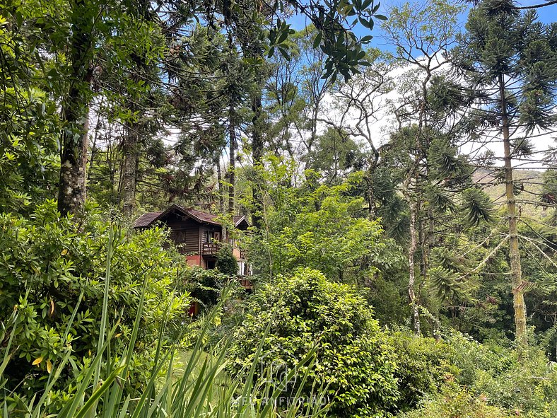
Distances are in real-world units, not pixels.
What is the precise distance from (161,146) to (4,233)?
875cm

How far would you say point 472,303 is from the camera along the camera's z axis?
1595 centimetres

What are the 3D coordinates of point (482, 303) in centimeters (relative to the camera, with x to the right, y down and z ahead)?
(1008, 468, 1552)

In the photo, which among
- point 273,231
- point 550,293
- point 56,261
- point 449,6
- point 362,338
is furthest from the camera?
point 550,293

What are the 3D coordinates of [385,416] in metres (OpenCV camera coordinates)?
(1.53, 2.95, 4.48)

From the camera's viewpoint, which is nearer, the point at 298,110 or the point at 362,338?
the point at 362,338

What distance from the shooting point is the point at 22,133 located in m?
1.89

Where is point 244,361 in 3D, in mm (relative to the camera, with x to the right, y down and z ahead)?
(-421, 1914, 3938)

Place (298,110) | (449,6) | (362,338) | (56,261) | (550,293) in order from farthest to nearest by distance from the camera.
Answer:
(550,293), (298,110), (449,6), (362,338), (56,261)

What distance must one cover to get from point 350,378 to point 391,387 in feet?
2.45

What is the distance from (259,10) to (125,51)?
979 millimetres

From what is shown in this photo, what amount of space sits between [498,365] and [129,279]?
308 inches

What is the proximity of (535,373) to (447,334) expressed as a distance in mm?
2190

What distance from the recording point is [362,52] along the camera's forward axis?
4.75 ft

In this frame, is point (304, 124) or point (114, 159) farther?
point (304, 124)

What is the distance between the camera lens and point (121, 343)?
1796 millimetres

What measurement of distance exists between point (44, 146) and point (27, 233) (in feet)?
5.87

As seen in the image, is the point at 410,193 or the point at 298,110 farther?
the point at 298,110

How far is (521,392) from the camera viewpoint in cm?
498

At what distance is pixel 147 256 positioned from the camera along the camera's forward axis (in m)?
2.45

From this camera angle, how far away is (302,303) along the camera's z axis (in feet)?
16.7

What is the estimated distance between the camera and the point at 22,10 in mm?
1954

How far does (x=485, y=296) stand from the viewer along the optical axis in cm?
1722
